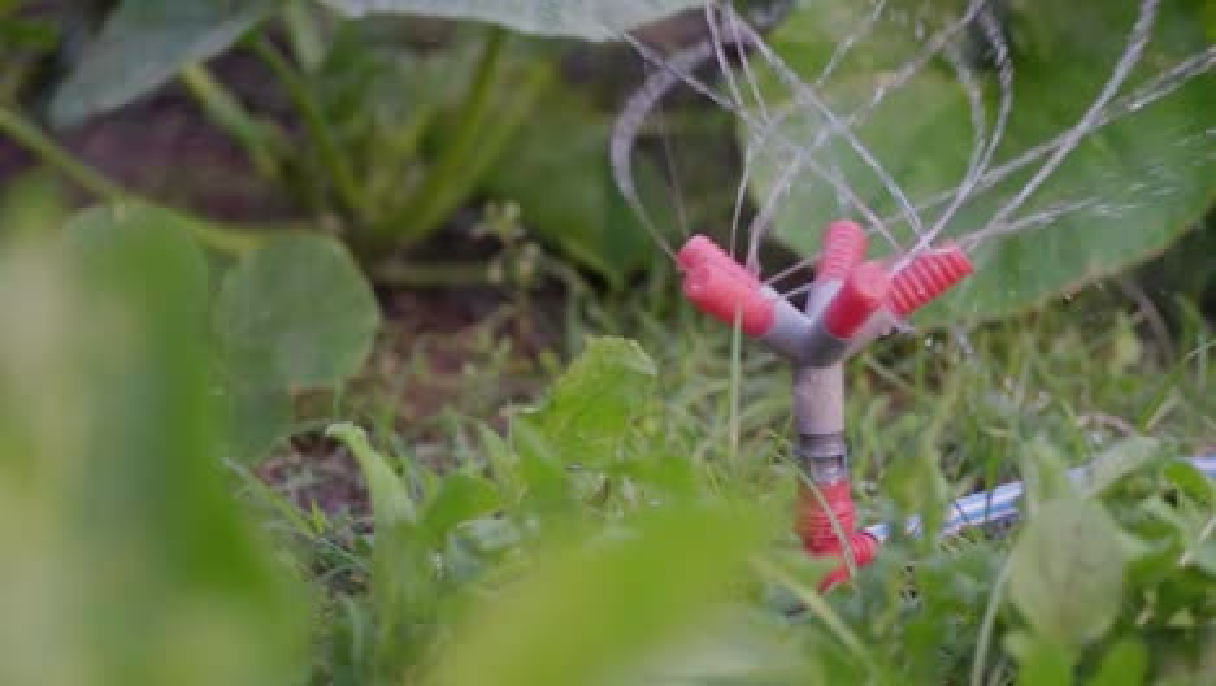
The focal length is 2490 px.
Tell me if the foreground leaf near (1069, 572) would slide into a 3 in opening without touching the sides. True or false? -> True
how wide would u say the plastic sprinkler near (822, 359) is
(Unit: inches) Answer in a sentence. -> I'd estimate 3.9 in.
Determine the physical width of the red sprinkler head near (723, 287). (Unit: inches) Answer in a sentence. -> That'd be about 0.8 in.
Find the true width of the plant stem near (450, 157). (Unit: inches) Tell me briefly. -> The plant stem near (450, 157): about 0.7 in.
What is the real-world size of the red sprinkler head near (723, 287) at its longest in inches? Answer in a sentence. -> It measures roughly 1.6 in.
